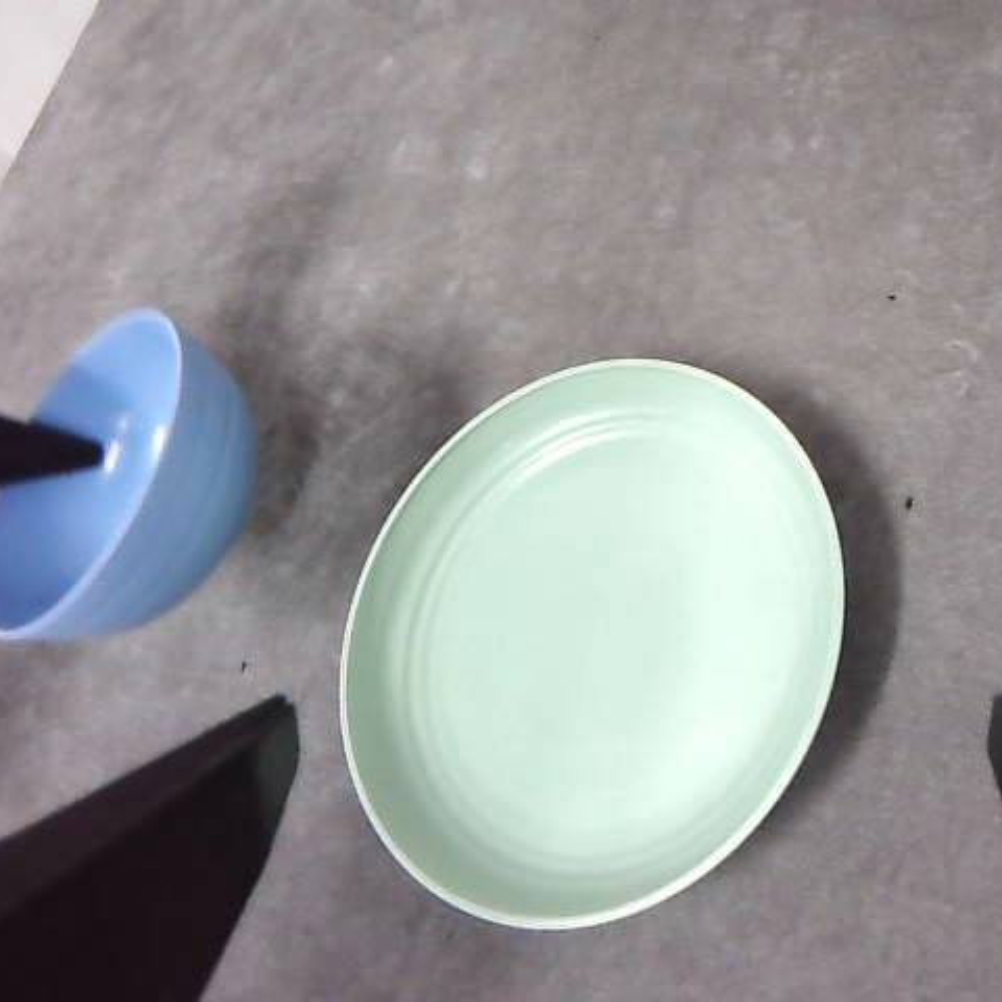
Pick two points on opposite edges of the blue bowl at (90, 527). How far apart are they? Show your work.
Physical span ≈ 11.9 cm
Edge pixels: (54, 638), (200, 345)
Span in the image = sqrt((200 - 54)^2 + (638 - 345)^2) = 327 px
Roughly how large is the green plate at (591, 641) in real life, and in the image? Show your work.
Physical span ≈ 19.5 cm
Edge pixels: (460, 907), (723, 380)
Span in the image = sqrt((723 - 460)^2 + (907 - 380)^2) = 589 px
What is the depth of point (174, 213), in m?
0.61
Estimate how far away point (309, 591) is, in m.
0.42
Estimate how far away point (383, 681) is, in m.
0.36
